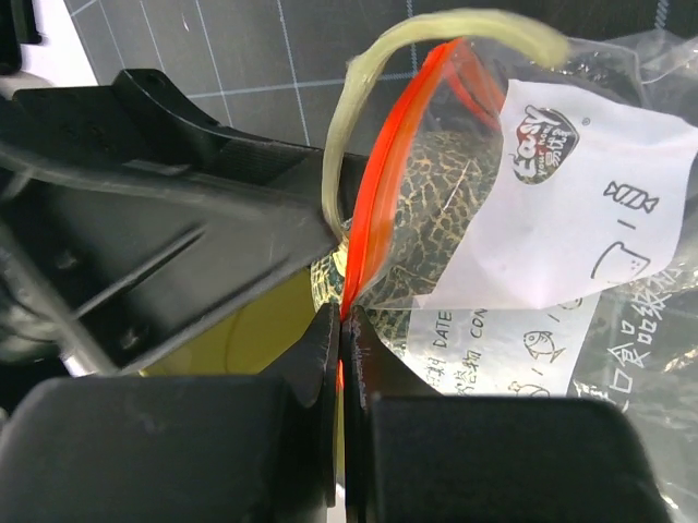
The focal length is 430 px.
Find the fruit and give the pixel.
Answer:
[436, 207]

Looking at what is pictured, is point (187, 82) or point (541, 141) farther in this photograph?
point (187, 82)

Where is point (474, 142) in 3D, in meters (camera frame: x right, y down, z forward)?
(0.043, -0.042, 0.149)

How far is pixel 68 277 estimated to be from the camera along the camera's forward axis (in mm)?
124

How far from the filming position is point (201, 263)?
0.363ft

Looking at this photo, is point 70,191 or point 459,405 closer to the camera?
point 459,405

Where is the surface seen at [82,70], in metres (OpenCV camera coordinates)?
(-0.373, -0.266, 0.588)

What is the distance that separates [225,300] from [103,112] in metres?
0.108

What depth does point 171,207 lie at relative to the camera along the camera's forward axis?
4.15 inches

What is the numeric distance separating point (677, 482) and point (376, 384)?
240mm

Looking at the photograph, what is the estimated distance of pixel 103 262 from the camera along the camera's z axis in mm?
121

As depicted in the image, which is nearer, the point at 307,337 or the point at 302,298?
the point at 307,337

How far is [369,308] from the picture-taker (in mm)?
139

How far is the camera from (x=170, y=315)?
121 millimetres

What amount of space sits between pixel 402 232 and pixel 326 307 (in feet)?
0.119

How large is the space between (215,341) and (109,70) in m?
0.451

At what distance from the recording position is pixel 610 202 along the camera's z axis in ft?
0.453

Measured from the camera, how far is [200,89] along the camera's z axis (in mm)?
391
